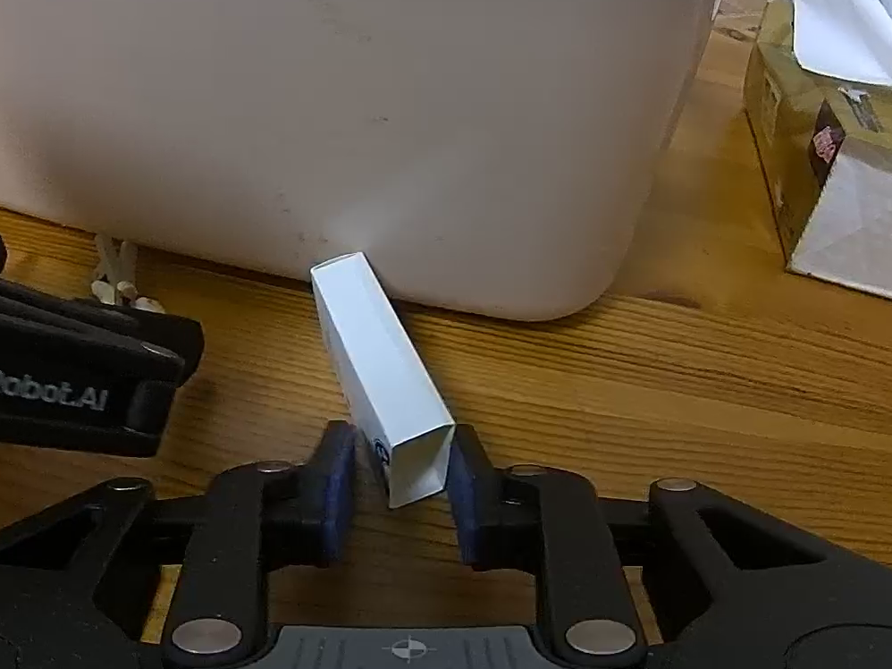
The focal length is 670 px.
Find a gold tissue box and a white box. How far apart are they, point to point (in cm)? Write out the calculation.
Gold tissue box: at (879, 187), depth ~ 18.7 cm
White box: at (385, 375), depth ~ 13.6 cm
Gap across the image ~ 17.4 cm
Depth gap = 18.7 - 13.6 = 5.1 cm
Distance = sqrt(gap across the image**2 + depth gap**2) = sqrt(17.4**2 + 5.1**2) = 18.1 cm
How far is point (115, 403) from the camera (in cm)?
11.5
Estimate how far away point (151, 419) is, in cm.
12.2
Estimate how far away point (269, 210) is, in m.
0.176
